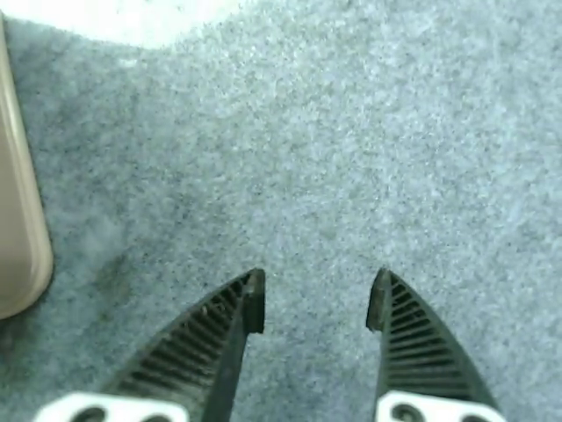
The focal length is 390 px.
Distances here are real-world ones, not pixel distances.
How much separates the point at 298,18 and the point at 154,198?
10.1 cm

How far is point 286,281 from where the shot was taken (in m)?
0.15

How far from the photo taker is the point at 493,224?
15.9cm

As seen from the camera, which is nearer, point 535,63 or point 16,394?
point 16,394

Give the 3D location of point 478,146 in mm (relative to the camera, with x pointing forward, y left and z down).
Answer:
(166, -80, -28)

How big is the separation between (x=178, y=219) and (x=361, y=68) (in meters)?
0.10

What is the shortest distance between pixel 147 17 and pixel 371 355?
0.17m

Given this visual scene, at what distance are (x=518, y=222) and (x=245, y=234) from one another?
10.9 centimetres

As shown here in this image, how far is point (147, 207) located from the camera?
158 millimetres

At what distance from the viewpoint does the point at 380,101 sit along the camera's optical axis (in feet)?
0.56

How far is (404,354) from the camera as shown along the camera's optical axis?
0.09 meters

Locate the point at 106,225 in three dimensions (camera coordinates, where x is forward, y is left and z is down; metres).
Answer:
(0.157, 0.071, 0.005)

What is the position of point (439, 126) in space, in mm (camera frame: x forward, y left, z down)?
(168, -64, -37)

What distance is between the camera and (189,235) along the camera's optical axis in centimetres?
15.6

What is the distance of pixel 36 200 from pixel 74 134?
3.1 cm

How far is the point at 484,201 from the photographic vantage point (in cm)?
16.1

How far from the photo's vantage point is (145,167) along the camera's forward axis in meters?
0.16

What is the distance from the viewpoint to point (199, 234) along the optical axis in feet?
0.51

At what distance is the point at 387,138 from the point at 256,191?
0.195ft

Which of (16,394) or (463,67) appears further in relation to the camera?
(463,67)
